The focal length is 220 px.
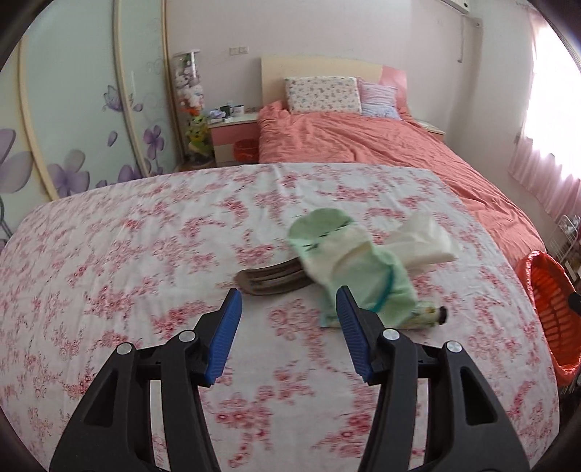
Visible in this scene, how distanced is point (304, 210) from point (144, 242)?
8.48 inches

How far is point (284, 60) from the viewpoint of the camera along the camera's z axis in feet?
5.119

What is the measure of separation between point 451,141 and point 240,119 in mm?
2783

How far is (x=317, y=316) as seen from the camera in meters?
0.183

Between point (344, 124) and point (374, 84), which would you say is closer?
point (344, 124)

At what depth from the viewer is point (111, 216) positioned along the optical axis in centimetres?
29.0

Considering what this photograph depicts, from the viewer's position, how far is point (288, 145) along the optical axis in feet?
3.732

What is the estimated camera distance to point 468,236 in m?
0.256

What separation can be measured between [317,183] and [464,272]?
24.9 centimetres

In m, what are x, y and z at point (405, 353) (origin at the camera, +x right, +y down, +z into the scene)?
(0.040, 0.040, 0.062)

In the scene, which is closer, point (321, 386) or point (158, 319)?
point (321, 386)

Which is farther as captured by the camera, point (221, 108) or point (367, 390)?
point (221, 108)

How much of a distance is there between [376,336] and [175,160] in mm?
2309

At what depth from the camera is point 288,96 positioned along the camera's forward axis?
162.4 cm

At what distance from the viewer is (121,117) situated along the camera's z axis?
98.1 centimetres

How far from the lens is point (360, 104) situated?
5.644ft

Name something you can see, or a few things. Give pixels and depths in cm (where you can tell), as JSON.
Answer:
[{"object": "floral-cloth table", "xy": [145, 254], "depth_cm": 23.0}, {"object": "orange bin", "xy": [548, 301]}, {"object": "brown banana peel", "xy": [272, 278], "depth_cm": 19.7}, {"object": "nightstand", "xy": [232, 134], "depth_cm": 171.1}, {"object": "crumpled white tissue", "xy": [421, 240], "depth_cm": 18.2}, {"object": "dark cap", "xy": [443, 314], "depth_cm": 15.5}]

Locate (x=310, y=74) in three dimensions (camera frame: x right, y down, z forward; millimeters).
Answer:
(191, -1482, 1653)
